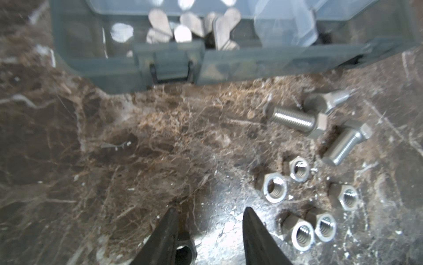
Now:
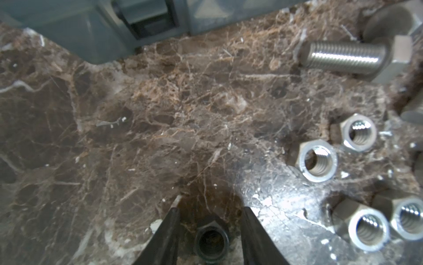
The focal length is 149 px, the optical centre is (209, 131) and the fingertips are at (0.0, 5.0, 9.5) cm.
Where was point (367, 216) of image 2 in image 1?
[302, 227]
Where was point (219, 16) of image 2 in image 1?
[217, 77]
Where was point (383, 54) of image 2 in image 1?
[313, 121]
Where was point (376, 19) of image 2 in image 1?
[310, 97]
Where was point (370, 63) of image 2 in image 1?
[306, 125]
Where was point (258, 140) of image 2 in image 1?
[236, 169]
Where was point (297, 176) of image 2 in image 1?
[261, 197]
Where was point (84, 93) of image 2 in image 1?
[92, 116]
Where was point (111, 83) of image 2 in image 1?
[120, 110]
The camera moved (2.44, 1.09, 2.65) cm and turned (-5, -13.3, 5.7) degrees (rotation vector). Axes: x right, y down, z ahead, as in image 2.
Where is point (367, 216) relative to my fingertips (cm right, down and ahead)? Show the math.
In image 1: (302, 227)
Lens distortion: small
Without the rotation = (302, 227) rotated by (5, 13.3, -5.7) degrees = (363, 214)
Parallax in x = 363 − 367 = -4 px, too small to triangulate
Depth ≈ 9.2 cm
Right of the camera ≈ 9.8 cm
Down from the camera ≈ 4.9 cm
Offset = (right, down, depth) − fingertips = (9.8, 4.9, 9.2) − (0.0, 5.0, 9.5) = (9.8, -0.1, -0.3) cm
Between the fingers? no
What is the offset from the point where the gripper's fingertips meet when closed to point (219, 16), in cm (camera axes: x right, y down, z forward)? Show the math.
In image 1: (217, 77)
Lens distortion: small
Without the rotation = (217, 77) rotated by (5, 13.3, -5.7) degrees = (247, 57)
Parallax in y = 57 − 16 = 41 px
Pixels from centre = 57 − 131 = -74 px
Depth = (focal length × move down − pixels from centre × move ahead) ÷ parallax = (149 × 1.09 − (-74) × 2.65) ÷ 41 = (162.41 − (-196.1)) ÷ 41 = 358.51 ÷ 41 = 8.7 cm
Right of the camera ≈ 0.6 cm
Down from the camera ≈ -6.3 cm
Offset = (right, down, depth) − fingertips = (0.6, -6.3, 8.7) − (0.0, 5.0, 9.5) = (0.6, -11.3, -0.8) cm
Between the fingers? no
